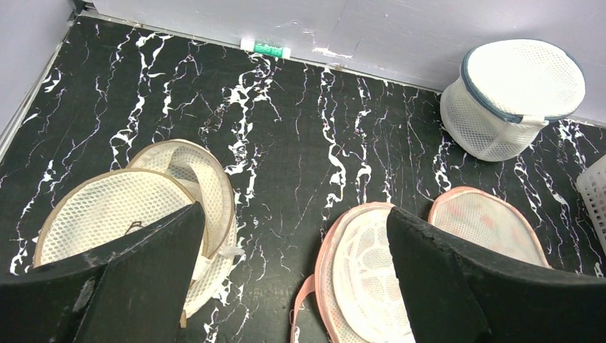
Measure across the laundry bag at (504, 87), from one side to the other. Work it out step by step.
True size ≈ 15.0 cm
Edge pixels: (475, 48), (538, 132)
Apparent size = sqrt((538 - 475)^2 + (132 - 48)^2) = 105 px
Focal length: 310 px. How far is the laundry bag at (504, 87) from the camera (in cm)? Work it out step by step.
Distance = focal length * true size / apparent size = 310 * 15.0 / 105 = 44.3 cm
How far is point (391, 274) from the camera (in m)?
0.379
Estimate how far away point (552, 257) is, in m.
0.451
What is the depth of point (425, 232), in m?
0.105
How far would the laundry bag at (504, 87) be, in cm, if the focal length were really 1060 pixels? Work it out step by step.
Distance = focal length * true size / apparent size = 1060 * 15.0 / 105 = 151.4 cm
